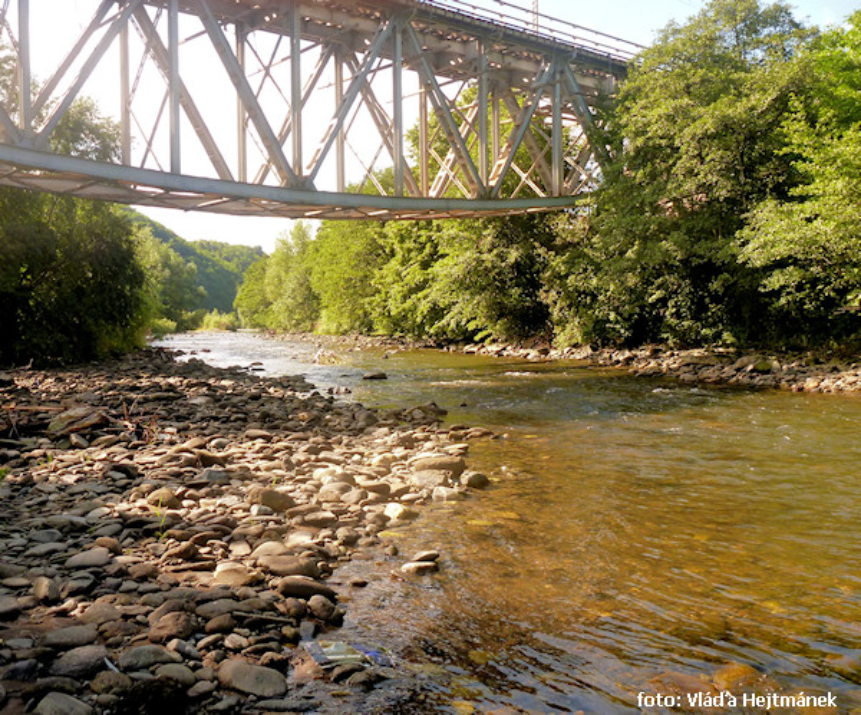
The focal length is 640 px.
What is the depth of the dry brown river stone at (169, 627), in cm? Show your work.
Edges: (147, 632), (196, 624)
Real size ≈ 31.7 cm
Size in the image = √((196 − 147)² + (632 − 624)²) = 50 px
Distance from the camera = focal length × real size ÷ size in the image = 640 × 31.7 ÷ 50 = 405.8 cm
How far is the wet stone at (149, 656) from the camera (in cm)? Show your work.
Edges: (120, 668), (180, 656)
Real size ≈ 35.1 cm
Size in the image = √((180 − 120)² + (668 − 656)²) = 61 px
Distance from the camera = focal length × real size ÷ size in the image = 640 × 35.1 ÷ 61 = 368.3 cm
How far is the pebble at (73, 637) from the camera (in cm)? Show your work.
Edges: (42, 641), (97, 632)
Real size ≈ 33.8 cm
Size in the image = √((97 − 42)² + (641 − 632)²) = 56 px
Distance from the camera = focal length × real size ÷ size in the image = 640 × 33.8 ÷ 56 = 386.3 cm
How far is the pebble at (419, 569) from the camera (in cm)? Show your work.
Edges: (400, 569), (438, 568)
Real size ≈ 33.6 cm
Size in the image = √((438 − 400)² + (569 − 568)²) = 38 px
Distance from the camera = focal length × real size ÷ size in the image = 640 × 33.6 ÷ 38 = 565.9 cm
